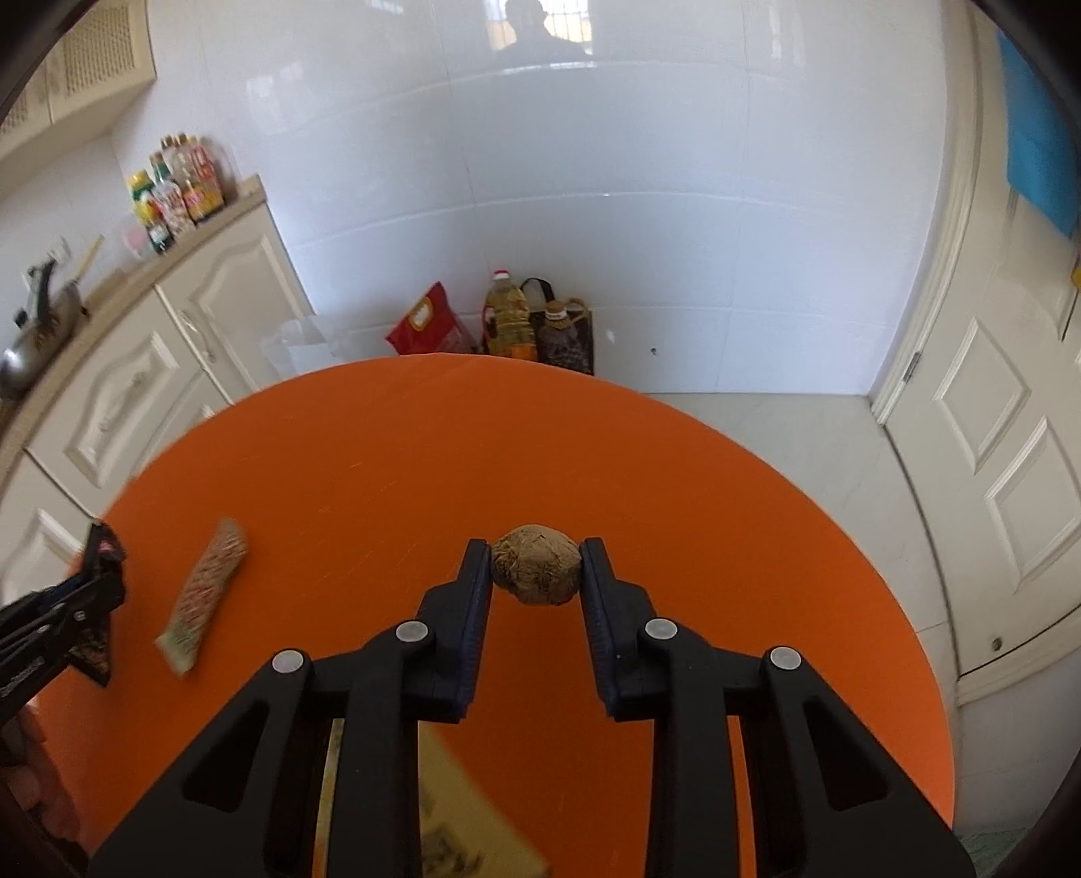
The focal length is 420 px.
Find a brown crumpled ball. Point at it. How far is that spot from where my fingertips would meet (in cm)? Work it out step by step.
Where the fingertips would meet: pixel (534, 561), depth ~ 12.9 cm
Brown crumpled ball: pixel (536, 566), depth ~ 10.4 cm
Ahead = object depth - fingertip depth = 10.4 - 12.9 = -2.5 cm
Right of the fingertips ~ 0.0 cm
Down from the fingertips ~ -0.6 cm
Total distance = sqrt(ahead**2 + right**2 + down**2) = sqrt((-2.5)**2 + 0.0**2 + (-0.6)**2) = 2.6 cm
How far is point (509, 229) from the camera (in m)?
0.878
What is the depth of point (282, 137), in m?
0.660
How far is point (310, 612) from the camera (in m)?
0.147
